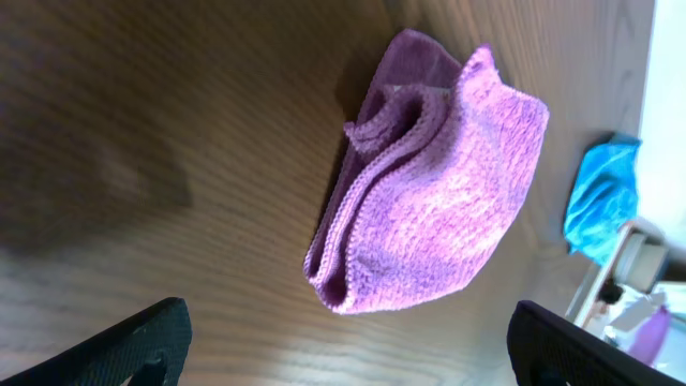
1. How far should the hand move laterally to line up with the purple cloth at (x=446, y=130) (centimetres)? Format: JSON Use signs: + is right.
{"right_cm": 3.7}
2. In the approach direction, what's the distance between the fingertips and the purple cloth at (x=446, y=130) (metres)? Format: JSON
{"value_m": 0.051}
